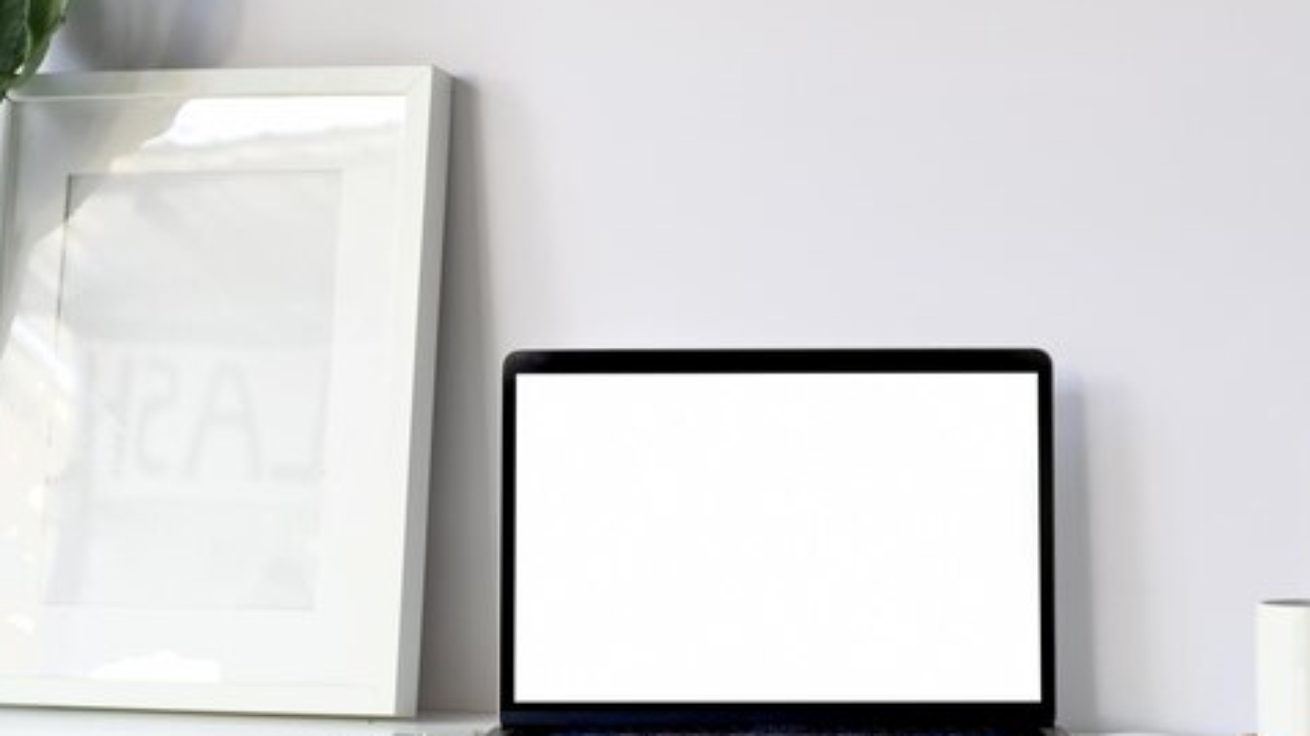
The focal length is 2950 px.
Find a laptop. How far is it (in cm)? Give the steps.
Pixel: (778, 564)
Edge pixels: (503, 564), (1047, 564)
Size in the image = 1047 - 503 = 544 px
True size ≈ 30.4 cm
Distance from the camera = focal length × true size / size in the image = 2950 × 30.4 / 544 = 164.9 cm
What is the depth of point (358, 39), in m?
1.83
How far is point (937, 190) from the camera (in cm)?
174.2
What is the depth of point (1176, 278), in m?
1.71
